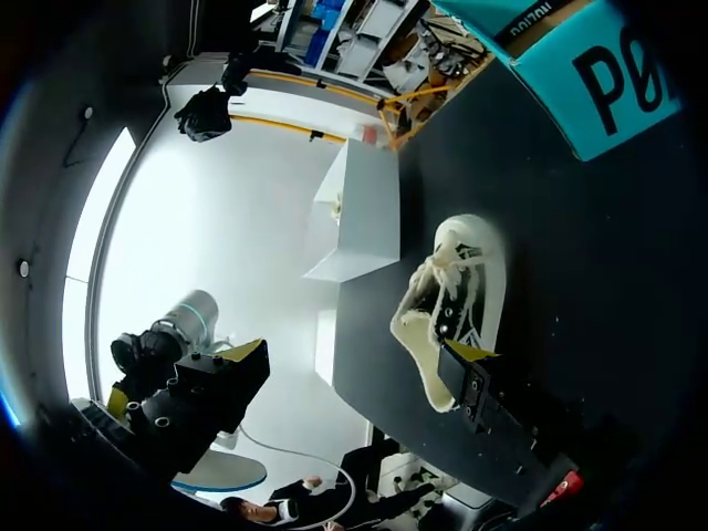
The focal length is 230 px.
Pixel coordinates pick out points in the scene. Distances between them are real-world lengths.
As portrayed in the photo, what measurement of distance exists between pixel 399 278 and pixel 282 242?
1.244m

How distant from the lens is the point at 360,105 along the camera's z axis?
188.8 cm

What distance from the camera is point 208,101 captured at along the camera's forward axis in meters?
0.968

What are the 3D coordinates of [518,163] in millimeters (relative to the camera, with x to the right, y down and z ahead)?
(214, -131, 232)

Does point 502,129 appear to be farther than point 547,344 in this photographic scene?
Yes

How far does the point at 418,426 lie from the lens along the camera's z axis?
323 millimetres

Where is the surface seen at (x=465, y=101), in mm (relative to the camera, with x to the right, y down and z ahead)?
(205, -304, 325)

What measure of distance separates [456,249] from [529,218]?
10.3cm

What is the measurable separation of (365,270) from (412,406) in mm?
350

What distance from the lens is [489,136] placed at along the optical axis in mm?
279

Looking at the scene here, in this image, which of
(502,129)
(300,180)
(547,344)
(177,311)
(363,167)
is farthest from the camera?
(300,180)

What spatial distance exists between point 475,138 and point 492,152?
0.173 ft

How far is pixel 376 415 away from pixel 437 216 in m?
0.452

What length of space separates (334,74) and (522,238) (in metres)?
2.283

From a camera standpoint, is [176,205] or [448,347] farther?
[176,205]

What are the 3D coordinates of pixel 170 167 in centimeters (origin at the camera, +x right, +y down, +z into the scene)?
(-146.7, -75.6, 130.0)

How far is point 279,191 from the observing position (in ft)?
5.293

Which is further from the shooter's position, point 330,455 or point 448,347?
point 330,455

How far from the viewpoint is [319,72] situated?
161.2 centimetres

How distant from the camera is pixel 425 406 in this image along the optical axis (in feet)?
1.063

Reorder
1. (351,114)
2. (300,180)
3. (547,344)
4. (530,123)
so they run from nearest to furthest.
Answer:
(547,344) < (530,123) < (300,180) < (351,114)

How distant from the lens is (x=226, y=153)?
4.906ft

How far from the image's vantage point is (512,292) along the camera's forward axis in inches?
9.12
